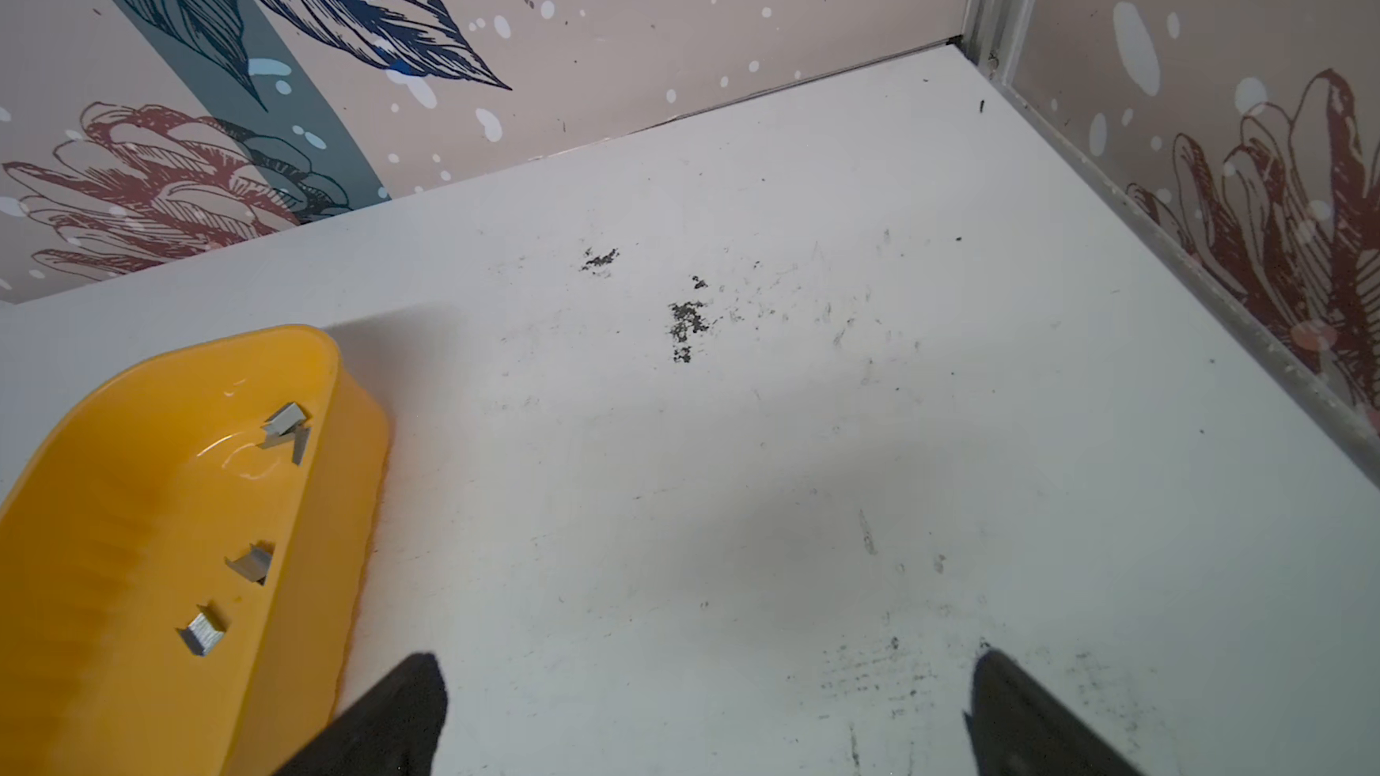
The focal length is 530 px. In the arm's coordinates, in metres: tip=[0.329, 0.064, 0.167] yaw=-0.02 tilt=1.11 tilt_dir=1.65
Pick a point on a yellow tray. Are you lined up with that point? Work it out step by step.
Yellow tray: at (113, 564)
Where the gripper would land if lowered vertically: (771, 740)
Gap right in the image ≈ -0.351 m
Gap up in the image ≈ 0.079 m
Image right, in the arm's axes = (cos(yaw), sin(yaw)) = (cos(-0.02), sin(-0.02)) = (1.000, -0.020)
Image up, in the arm's axes = (-sin(yaw), cos(yaw)) = (0.020, 1.000)
Move = gap right × image right + gap up × image up = -0.351 × (1.000, -0.020) + 0.079 × (0.020, 1.000) = (-0.349, 0.086) m
Target = tip + move = (0.329, 0.064) + (-0.349, 0.086) = (-0.020, 0.150) m
Length of the move = √((-0.349)² + 0.086²) = 0.359 m
Lined up (within 0.02 m)? 0.359 ≥ 0.02, so no
